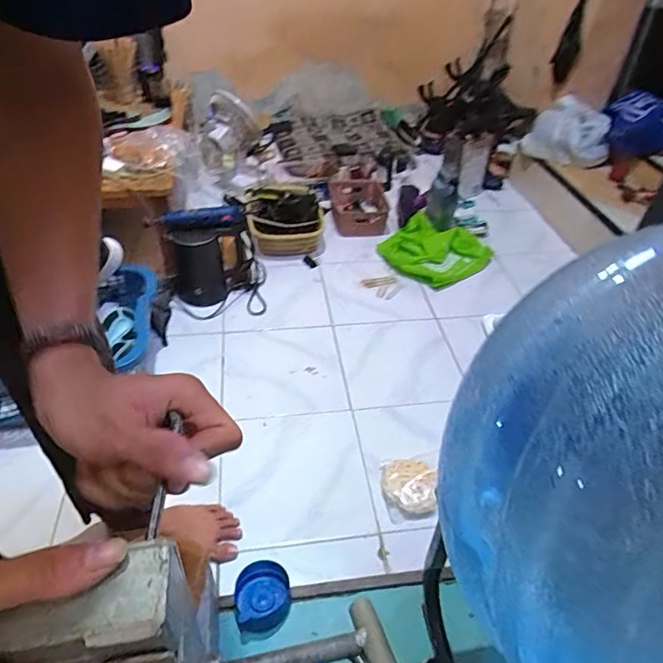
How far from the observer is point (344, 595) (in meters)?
0.481

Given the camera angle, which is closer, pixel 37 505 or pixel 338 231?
pixel 37 505

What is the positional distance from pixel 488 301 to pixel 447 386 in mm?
413

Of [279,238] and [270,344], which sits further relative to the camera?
[279,238]

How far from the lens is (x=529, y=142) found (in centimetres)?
191.1

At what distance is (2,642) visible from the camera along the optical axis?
0.638 ft

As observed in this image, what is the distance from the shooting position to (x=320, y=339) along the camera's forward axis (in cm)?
131.6

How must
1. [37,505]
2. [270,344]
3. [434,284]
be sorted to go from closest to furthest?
[37,505] < [270,344] < [434,284]

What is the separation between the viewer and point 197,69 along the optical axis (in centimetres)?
216.0

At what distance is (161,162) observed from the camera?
1.362 m

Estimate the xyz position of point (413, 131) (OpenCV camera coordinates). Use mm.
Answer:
(375, -911, 2256)

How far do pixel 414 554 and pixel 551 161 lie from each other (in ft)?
4.856

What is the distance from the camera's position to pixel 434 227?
5.486 ft

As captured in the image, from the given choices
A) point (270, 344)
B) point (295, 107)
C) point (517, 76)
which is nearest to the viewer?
point (270, 344)

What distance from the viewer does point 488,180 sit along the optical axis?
1901mm

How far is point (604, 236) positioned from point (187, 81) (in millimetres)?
1711

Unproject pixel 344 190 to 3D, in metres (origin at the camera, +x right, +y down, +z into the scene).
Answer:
(0.048, -0.528, 1.850)

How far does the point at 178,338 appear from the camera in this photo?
1304 millimetres

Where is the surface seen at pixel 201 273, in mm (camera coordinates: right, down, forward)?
(-367, -164, 1395)

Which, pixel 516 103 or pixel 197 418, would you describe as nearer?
pixel 197 418

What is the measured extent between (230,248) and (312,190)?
46.8cm

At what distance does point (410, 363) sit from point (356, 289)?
1.101ft

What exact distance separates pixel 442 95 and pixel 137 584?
2.393m
